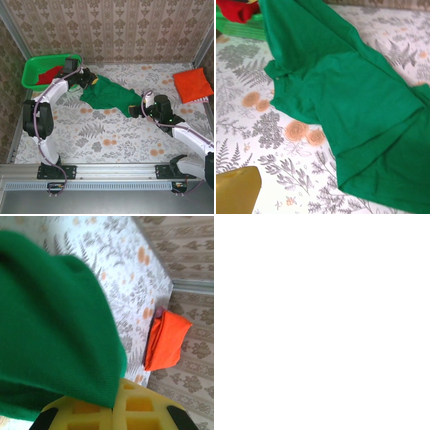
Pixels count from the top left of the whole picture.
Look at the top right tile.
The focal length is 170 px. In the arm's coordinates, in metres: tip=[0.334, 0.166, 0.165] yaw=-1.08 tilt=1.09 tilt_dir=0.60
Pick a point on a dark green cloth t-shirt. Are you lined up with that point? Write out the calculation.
Dark green cloth t-shirt: pixel (357, 111)
Spot straight below the gripper: (371, 208)
Gap right in the picture ≈ -0.007 m
Gap up in the picture ≈ 0.127 m
Picture right, in the arm's axes = (cos(yaw), sin(yaw)) = (cos(-1.08), sin(-1.08)) = (0.471, -0.882)
Picture up, in the arm's axes = (-sin(yaw), cos(yaw)) = (0.882, 0.471)
Move = gap right * picture right + gap up * picture up = -0.007 * (0.471, -0.882) + 0.127 * (0.882, 0.471) = (0.109, 0.066) m
Goal = tip + move = (0.334, 0.166) + (0.109, 0.066) = (0.443, 0.232) m
Length of the move = sqrt(0.109^2 + 0.066^2) = 0.127 m
Lined up (within 0.02 m)? 0.127 >= 0.02, so no
